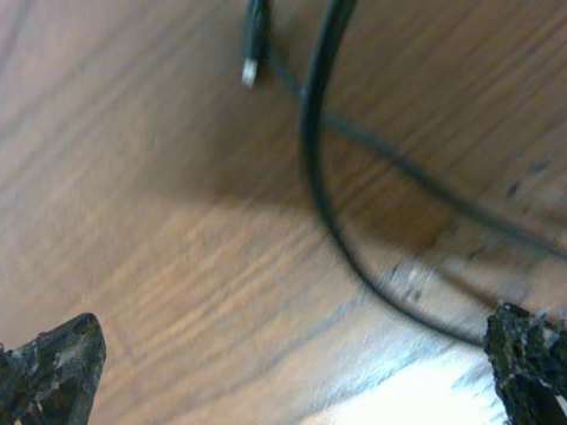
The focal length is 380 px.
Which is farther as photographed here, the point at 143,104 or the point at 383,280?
the point at 143,104

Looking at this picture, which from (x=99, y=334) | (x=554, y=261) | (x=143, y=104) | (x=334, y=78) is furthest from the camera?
(x=143, y=104)

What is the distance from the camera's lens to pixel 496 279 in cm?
14.3

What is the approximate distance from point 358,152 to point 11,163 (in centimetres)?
19.5

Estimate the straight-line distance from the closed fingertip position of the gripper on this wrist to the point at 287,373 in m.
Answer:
0.082

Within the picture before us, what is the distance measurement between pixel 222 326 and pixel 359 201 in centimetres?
8.5

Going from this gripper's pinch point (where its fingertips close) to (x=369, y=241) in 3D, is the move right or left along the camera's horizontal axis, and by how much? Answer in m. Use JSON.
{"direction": "right", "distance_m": 0.035}

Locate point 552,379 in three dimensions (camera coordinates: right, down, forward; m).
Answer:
(0.051, 0.032, 0.072)

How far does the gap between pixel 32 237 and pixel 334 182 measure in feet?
0.560

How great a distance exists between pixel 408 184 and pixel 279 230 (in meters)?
0.057

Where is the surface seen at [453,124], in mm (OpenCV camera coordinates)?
(66, -34, 147)

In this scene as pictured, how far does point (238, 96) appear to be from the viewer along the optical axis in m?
0.175

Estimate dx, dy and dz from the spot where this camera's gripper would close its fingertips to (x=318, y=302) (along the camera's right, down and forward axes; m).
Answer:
(0.014, 0.004, 0.069)

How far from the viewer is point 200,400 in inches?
7.13

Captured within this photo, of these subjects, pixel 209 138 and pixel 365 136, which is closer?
pixel 365 136

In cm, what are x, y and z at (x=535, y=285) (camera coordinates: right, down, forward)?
(9.3, 2.7, 13.9)

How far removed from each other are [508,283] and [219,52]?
0.513 ft

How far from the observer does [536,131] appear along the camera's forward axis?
0.455 feet

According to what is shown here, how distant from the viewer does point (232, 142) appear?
175 millimetres

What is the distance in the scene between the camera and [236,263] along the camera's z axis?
175 mm

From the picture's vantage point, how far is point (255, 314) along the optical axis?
172 millimetres

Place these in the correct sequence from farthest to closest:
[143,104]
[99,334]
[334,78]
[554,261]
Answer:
1. [143,104]
2. [334,78]
3. [554,261]
4. [99,334]

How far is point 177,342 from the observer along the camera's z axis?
185mm

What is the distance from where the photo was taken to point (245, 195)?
0.569 feet

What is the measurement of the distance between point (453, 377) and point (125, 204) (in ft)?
0.547

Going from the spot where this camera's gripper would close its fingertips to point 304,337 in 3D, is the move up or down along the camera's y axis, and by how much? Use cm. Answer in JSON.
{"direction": "down", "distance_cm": 1.9}

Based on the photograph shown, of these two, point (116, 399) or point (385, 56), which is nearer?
point (385, 56)
